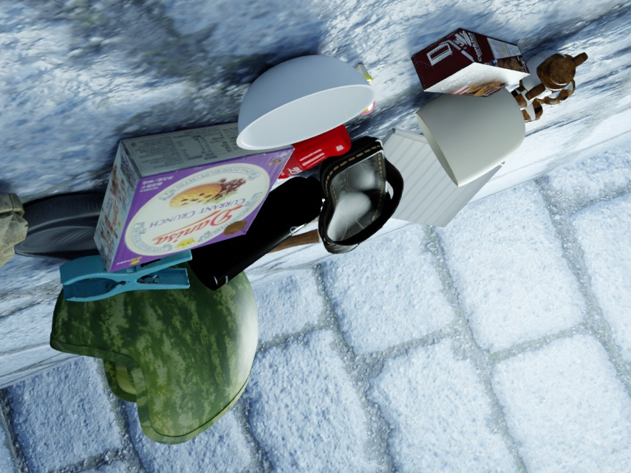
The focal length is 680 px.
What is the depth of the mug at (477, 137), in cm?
75.3
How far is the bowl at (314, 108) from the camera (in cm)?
50.1
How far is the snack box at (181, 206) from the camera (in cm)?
59.9
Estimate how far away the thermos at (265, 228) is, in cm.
84.4
